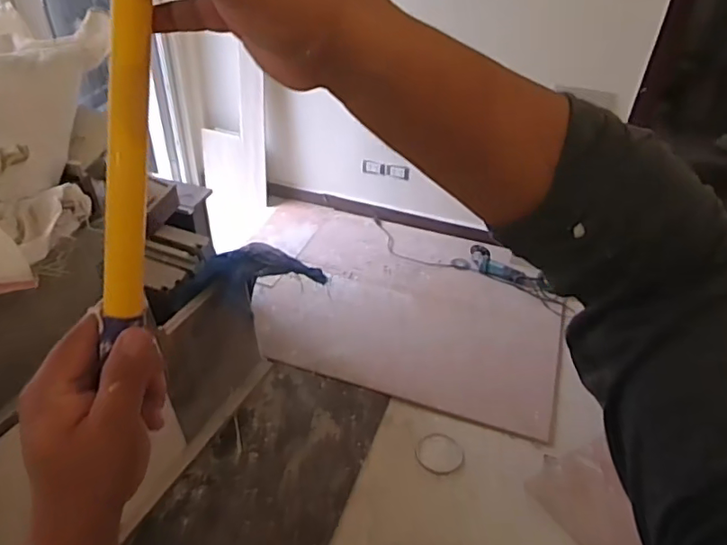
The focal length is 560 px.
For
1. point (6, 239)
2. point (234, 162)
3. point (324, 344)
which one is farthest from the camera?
point (234, 162)

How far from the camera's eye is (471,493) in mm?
1668

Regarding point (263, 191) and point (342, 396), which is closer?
point (342, 396)

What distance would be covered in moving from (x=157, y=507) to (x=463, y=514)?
88.2 centimetres

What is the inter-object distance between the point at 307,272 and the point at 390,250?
0.704 m

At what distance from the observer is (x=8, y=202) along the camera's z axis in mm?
1179

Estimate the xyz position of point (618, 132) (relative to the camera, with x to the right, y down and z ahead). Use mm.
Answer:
(133, -73, 289)

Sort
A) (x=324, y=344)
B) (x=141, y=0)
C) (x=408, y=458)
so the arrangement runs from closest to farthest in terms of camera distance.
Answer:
(x=141, y=0) → (x=408, y=458) → (x=324, y=344)

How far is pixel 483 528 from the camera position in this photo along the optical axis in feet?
5.239

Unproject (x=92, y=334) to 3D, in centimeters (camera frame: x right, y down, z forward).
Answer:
(-16.4, 3.7, 33.6)

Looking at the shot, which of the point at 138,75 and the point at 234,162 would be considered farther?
the point at 234,162

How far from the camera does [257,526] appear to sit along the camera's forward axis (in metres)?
1.556

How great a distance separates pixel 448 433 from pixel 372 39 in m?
1.660

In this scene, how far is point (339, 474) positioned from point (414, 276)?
0.953 m

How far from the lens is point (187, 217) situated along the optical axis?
2.008m

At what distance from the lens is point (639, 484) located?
28.7cm

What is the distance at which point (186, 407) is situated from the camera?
1.640m

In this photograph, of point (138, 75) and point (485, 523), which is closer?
point (138, 75)

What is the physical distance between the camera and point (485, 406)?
2.005 metres

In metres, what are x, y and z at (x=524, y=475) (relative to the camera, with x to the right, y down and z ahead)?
(0.476, 0.601, 1.645)

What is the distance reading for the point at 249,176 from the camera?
2707 millimetres

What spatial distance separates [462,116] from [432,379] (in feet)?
6.300

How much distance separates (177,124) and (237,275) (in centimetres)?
142.8
